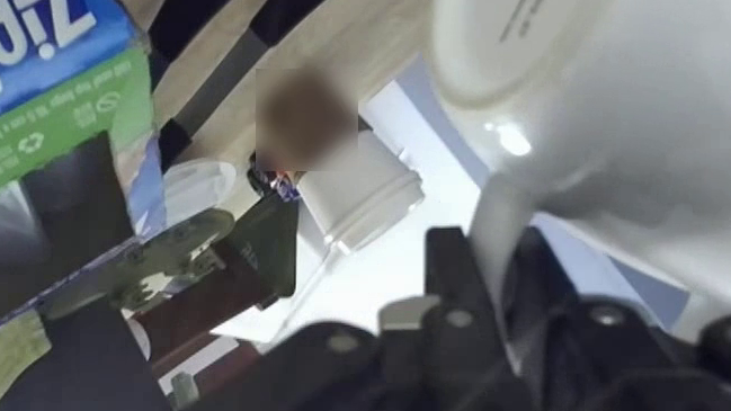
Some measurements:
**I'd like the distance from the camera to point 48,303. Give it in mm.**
551 mm.

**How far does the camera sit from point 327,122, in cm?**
59.8 cm.

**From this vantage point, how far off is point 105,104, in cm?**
24.6 cm.

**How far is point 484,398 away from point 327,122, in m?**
0.505 m.

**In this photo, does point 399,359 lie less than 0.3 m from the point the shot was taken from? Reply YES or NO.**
YES.

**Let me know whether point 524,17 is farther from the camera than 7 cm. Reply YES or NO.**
YES.

